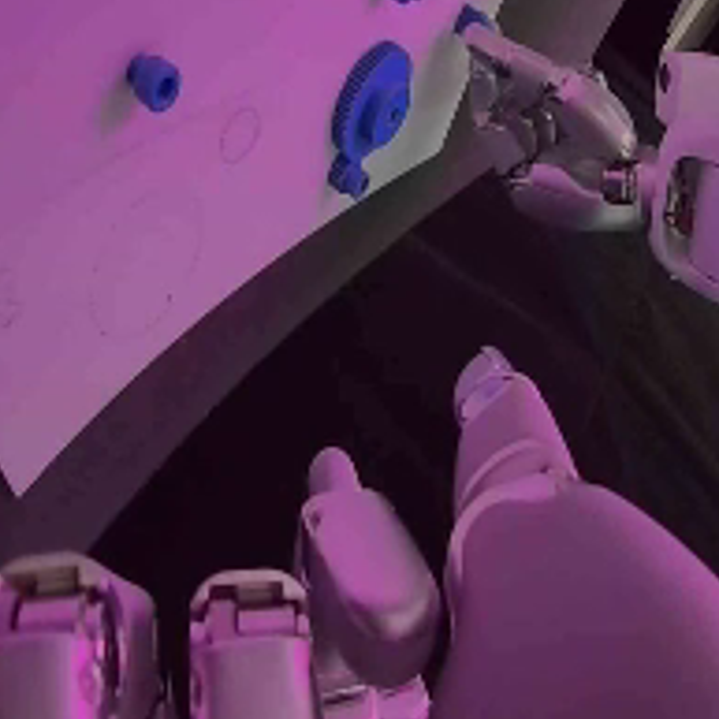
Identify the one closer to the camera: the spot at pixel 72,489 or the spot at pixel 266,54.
The spot at pixel 266,54.
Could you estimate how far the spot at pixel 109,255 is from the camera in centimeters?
19.9 cm.
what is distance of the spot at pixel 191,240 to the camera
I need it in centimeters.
24.2 cm.
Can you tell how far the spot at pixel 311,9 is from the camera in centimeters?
21.6 cm.
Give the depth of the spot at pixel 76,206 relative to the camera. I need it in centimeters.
17.2 cm.
